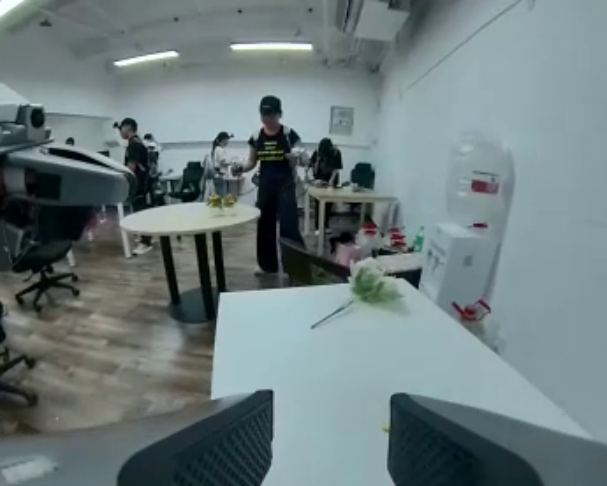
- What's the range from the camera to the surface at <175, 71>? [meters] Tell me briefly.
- Maybe 4.7 m.
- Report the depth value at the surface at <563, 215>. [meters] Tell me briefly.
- Somewhere near 0.7 m.
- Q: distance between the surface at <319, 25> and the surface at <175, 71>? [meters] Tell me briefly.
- Looks like 3.0 m.
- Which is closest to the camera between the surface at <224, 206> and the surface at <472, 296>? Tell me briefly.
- The surface at <472, 296> is closer.
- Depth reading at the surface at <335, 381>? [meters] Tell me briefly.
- About 0.4 m from the camera.
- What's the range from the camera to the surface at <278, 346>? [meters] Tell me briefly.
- Its depth is about 0.5 m.
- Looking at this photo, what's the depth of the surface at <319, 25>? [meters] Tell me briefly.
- Its depth is about 3.4 m.
